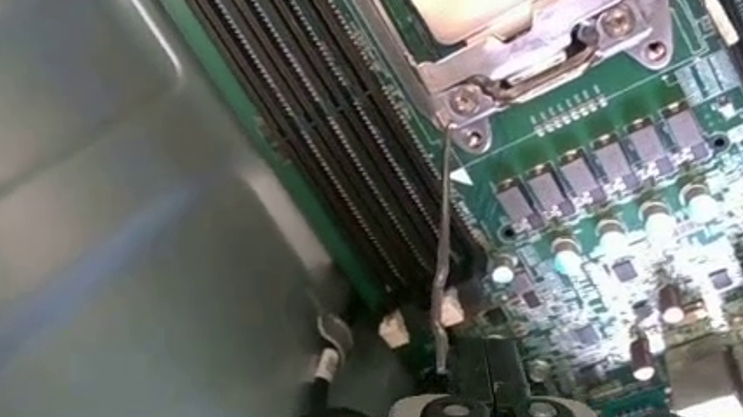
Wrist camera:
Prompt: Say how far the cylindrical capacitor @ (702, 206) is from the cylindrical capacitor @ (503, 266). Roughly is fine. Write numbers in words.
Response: Six centimetres.

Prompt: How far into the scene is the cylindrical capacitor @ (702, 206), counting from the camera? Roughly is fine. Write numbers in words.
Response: Nineteen centimetres.

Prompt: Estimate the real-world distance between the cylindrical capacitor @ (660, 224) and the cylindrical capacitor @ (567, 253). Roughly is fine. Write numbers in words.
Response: Three centimetres.

